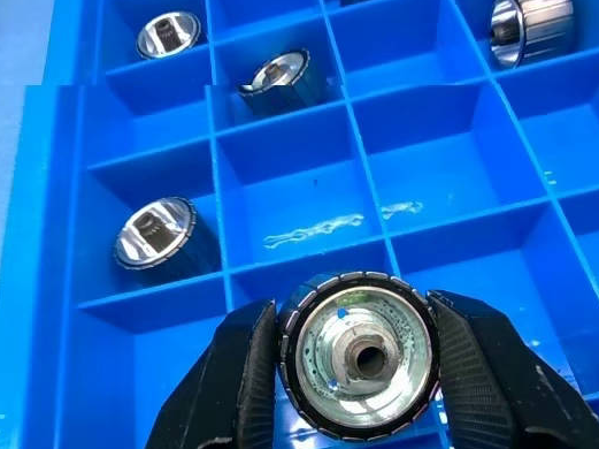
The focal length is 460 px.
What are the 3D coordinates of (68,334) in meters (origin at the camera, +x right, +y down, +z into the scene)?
(-0.068, 0.032, 0.132)

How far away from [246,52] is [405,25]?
0.070m

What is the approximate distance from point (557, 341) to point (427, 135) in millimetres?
92

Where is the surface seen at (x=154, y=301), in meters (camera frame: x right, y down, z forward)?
(-0.048, 0.025, 0.148)

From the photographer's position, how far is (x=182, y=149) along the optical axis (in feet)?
0.569

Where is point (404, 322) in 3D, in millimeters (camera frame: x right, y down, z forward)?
(23, 22, 99)

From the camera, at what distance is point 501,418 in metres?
0.065

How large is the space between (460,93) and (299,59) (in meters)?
0.068

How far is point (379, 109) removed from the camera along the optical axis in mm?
173

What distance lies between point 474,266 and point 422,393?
78mm

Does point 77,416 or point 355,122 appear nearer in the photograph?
point 77,416

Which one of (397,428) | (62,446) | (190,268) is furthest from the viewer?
(190,268)

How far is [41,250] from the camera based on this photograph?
0.132m

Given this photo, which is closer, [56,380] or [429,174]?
[56,380]

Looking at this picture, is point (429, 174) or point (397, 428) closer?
point (397, 428)

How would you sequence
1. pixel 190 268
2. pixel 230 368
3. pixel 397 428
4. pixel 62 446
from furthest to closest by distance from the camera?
pixel 190 268
pixel 62 446
pixel 397 428
pixel 230 368

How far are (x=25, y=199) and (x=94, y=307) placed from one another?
0.040 m

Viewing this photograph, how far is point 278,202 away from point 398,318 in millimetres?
100

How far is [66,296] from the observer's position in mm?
137

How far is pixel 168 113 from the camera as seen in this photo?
220 mm

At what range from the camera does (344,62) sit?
21.1 centimetres

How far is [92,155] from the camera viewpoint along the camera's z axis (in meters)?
0.175

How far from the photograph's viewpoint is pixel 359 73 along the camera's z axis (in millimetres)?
214
